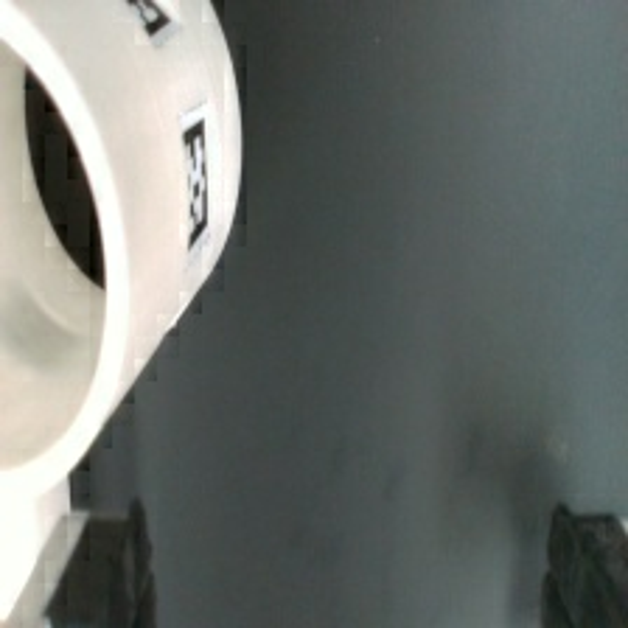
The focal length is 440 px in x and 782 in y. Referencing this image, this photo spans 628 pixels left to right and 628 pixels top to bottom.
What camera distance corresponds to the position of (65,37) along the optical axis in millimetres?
86

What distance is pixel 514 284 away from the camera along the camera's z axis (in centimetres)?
20.8

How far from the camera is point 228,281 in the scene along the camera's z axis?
0.20 metres

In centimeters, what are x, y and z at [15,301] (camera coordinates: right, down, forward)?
(-9.9, -0.1, 14.4)

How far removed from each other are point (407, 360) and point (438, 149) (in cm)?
5.6

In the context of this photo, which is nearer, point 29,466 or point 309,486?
point 29,466

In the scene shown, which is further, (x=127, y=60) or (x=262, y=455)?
(x=262, y=455)

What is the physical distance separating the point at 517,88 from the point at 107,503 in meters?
0.21

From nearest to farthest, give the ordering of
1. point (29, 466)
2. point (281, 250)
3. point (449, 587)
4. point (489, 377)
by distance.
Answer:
1. point (29, 466)
2. point (281, 250)
3. point (489, 377)
4. point (449, 587)

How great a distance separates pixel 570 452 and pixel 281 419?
5.84 inches

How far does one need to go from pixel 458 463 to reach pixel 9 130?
211 millimetres

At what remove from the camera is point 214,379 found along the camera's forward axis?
20.5cm

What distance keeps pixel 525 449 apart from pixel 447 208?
85 mm

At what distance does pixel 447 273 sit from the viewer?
0.20 metres

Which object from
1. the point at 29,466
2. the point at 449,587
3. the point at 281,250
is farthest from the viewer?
the point at 449,587

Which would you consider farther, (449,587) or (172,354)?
(449,587)

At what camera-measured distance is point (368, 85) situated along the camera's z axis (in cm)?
18.6

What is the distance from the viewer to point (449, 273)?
0.20 meters

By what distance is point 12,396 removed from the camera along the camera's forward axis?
0.12 m

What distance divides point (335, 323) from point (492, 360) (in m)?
0.08

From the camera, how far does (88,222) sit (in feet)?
0.61

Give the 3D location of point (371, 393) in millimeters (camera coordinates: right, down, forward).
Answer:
(25, 23, 213)

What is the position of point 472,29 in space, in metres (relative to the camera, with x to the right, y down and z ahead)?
(0.064, -0.065, 0.185)
